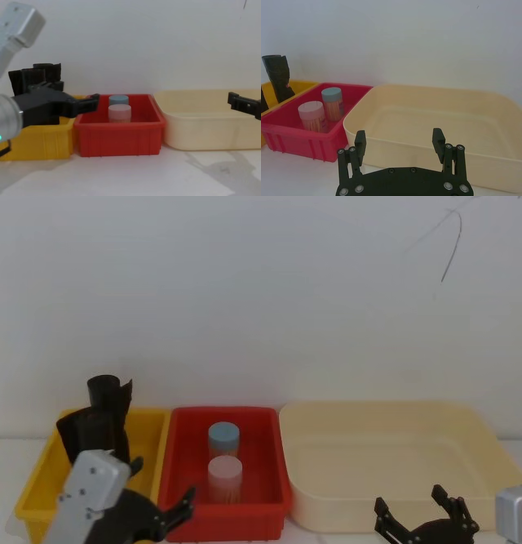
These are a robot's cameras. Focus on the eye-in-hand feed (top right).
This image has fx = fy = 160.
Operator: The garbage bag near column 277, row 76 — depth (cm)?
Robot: Approximately 40.7 centimetres
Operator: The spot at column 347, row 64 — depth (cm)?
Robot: Approximately 50.6 centimetres
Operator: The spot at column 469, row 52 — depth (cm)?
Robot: Approximately 38.8 centimetres
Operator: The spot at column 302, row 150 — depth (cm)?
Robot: Approximately 32.3 centimetres
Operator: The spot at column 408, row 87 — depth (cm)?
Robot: Approximately 44.9 centimetres
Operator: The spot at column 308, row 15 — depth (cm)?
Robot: Approximately 46.9 centimetres
